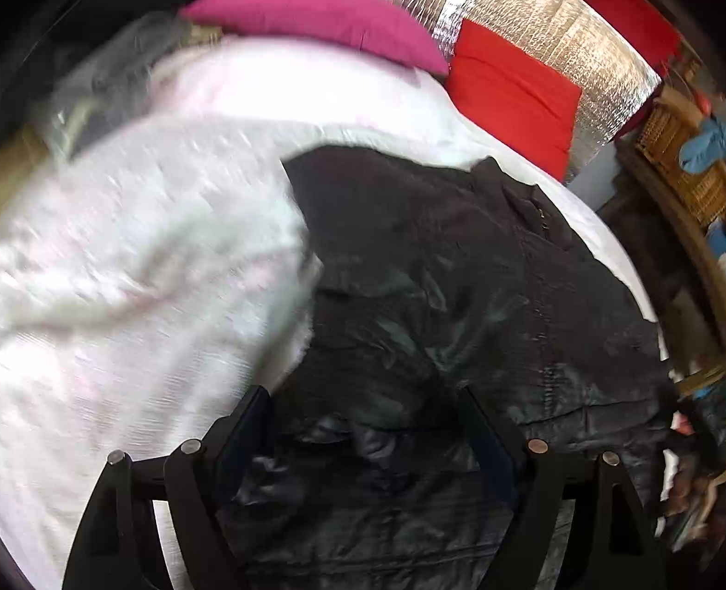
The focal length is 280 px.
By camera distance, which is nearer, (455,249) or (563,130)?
(455,249)

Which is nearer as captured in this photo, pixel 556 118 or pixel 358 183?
pixel 358 183

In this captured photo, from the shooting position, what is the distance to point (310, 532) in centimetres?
8.5

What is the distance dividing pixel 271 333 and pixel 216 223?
0.311 ft

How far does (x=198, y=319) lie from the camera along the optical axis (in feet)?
0.420

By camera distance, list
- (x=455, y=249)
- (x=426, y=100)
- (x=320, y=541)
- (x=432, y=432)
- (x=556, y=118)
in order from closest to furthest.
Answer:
(x=320, y=541), (x=432, y=432), (x=455, y=249), (x=426, y=100), (x=556, y=118)

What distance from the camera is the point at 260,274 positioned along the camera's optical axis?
14.9 centimetres

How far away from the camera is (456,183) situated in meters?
0.254

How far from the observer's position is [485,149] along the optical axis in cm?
39.1

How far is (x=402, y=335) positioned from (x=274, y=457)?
8.0 cm

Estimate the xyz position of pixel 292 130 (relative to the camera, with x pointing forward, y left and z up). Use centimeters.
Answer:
(27.2, 7.8, 18.6)

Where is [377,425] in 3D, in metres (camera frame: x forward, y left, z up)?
(0.112, -0.006, -0.056)

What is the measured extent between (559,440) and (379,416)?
11.2 centimetres

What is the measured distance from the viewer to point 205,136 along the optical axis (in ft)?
0.787

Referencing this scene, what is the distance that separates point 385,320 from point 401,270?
2.9 cm

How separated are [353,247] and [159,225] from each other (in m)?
0.143

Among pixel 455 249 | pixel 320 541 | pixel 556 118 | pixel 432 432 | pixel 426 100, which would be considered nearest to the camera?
pixel 320 541

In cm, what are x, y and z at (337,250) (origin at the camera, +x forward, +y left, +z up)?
(14.8, 1.3, 2.3)

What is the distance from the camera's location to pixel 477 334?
0.140 metres

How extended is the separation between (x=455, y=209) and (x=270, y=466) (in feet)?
0.658

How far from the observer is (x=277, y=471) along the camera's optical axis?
97mm

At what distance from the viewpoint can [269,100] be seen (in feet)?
0.961

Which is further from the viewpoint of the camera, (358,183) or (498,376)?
(358,183)
